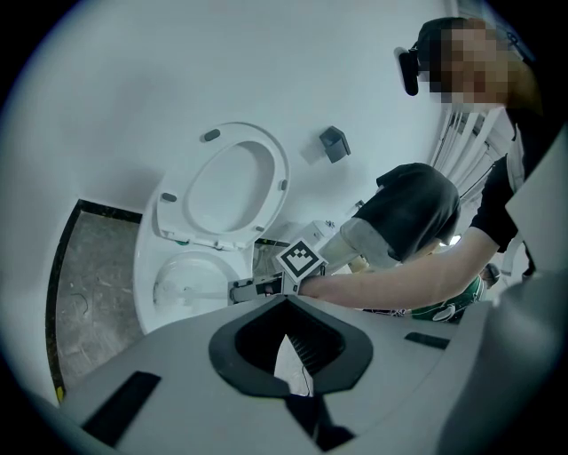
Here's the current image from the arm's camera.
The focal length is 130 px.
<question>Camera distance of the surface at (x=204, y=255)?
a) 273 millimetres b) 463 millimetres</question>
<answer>b</answer>
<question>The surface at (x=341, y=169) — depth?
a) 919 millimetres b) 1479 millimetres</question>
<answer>a</answer>
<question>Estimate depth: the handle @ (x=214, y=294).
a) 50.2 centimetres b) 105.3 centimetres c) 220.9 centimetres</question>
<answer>a</answer>
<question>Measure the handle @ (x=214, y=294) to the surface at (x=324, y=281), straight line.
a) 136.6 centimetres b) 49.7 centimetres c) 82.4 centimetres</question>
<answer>b</answer>
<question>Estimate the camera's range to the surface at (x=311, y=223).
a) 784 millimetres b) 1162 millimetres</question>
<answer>b</answer>
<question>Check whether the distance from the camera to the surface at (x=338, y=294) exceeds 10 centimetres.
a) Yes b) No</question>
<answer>a</answer>
